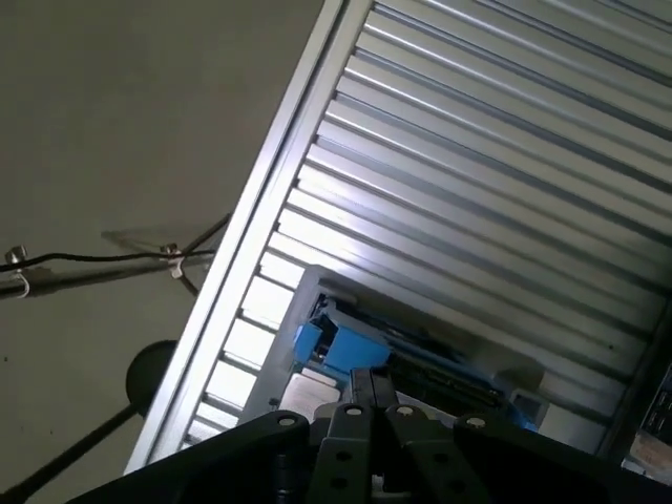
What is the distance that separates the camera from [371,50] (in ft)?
1.14

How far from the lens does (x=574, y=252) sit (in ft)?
1.14

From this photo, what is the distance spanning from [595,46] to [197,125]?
3.395 ft

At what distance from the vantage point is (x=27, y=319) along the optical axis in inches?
46.96

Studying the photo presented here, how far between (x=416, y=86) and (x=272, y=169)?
139mm

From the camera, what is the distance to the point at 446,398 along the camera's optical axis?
195 mm

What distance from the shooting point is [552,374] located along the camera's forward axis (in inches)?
13.73

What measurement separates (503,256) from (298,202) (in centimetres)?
17.8

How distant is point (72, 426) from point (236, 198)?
2.697 ft

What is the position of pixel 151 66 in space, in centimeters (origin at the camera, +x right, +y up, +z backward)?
(-52.3, 54.4, -117.2)

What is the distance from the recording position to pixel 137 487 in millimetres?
82

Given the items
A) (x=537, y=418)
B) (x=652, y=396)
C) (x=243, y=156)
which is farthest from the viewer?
(x=243, y=156)

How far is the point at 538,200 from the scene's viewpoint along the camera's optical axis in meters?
0.34

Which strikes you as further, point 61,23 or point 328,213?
point 61,23

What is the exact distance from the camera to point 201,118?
1.16m

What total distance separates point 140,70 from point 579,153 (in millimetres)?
1212

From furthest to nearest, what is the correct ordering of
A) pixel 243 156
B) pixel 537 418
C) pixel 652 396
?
pixel 243 156 → pixel 652 396 → pixel 537 418

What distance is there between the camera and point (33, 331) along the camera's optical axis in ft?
3.91

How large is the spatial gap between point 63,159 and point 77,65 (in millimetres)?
274

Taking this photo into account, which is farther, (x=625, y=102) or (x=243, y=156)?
(x=243, y=156)

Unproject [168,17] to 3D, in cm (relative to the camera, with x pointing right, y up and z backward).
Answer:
(-47.5, 68.5, -117.1)

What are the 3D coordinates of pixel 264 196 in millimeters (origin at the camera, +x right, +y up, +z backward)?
(-60, 51, -351)

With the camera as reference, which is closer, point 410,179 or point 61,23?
point 410,179
